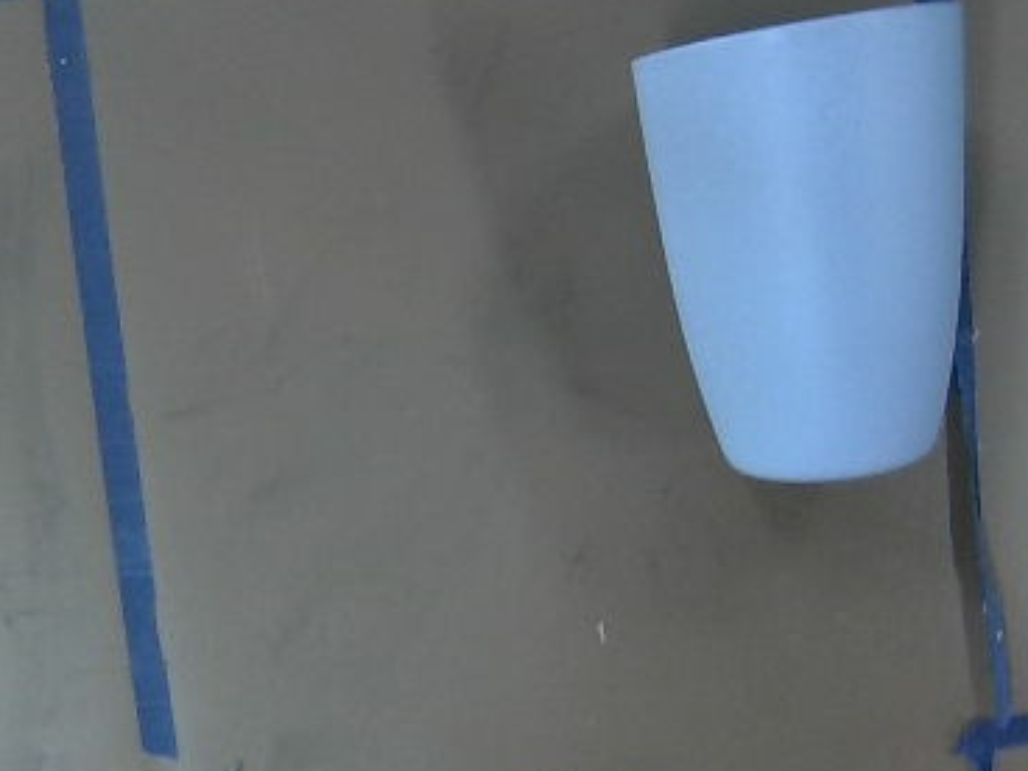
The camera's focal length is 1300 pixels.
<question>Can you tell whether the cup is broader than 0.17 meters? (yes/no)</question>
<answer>No.</answer>
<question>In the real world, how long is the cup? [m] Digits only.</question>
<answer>0.106</answer>
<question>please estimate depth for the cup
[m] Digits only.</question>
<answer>0.287</answer>
